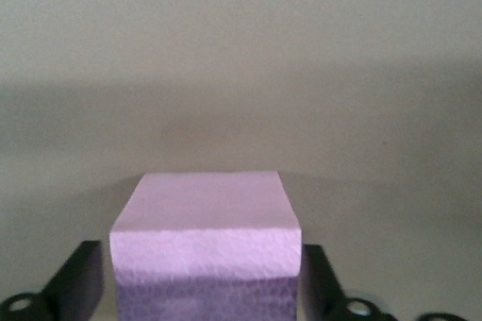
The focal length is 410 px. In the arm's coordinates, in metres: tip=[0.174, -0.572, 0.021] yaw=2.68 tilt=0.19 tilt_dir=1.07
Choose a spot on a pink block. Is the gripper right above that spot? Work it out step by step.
Pink block: at (206, 242)
Where the gripper would land: (201, 270)
Error right in the image ≈ 0.005 m
Error up in the image ≈ 0.036 m
Image right, in the arm's axes = (cos(yaw), sin(yaw)) = (cos(2.68), sin(2.68)) = (-0.895, 0.445)
Image up, in the arm's axes = (-sin(yaw), cos(yaw)) = (-0.445, -0.895)
Move = error right * image right + error up * image up = 0.005 * (-0.895, 0.445) + 0.036 * (-0.445, -0.895) = (-0.020, -0.030) m
Goal = tip + move = (0.174, -0.572) + (-0.020, -0.030) = (0.154, -0.602) m
Length of the move = sqrt((-0.020)^2 + (-0.030)^2) = 0.036 m
Lined up (within 0.02 m)? 0.036 >= 0.02, so no
